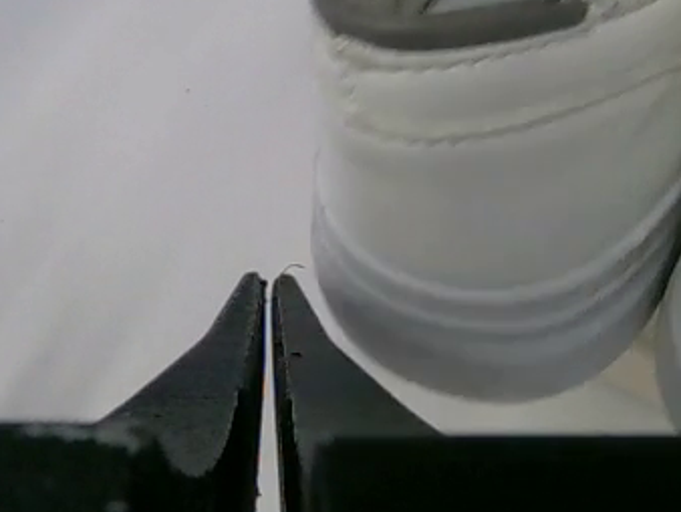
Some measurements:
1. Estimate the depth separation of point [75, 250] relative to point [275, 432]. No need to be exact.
approximately 439 mm
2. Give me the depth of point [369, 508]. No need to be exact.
approximately 33 mm
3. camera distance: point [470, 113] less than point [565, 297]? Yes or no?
yes
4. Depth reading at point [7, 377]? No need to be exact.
approximately 486 mm
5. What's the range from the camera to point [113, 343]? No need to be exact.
approximately 475 mm
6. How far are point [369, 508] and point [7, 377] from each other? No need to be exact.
approximately 504 mm
